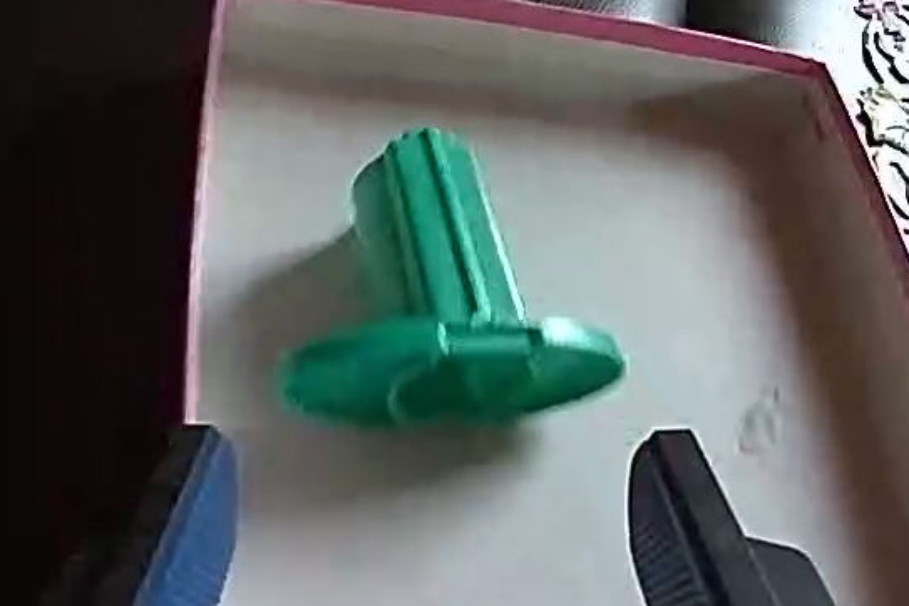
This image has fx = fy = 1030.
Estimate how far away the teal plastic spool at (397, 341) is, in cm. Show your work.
True span ≈ 5.4 cm
Endpoints: (302, 413), (508, 258)
Apparent span = √((508 − 302)² + (413 − 258)²) = 258 px
Distance = focal length × true span ÷ apparent span = 1030 × 5.4 ÷ 258 = 21.6 cm
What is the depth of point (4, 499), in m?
0.196
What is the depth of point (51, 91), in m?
0.264
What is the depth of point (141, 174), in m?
0.256
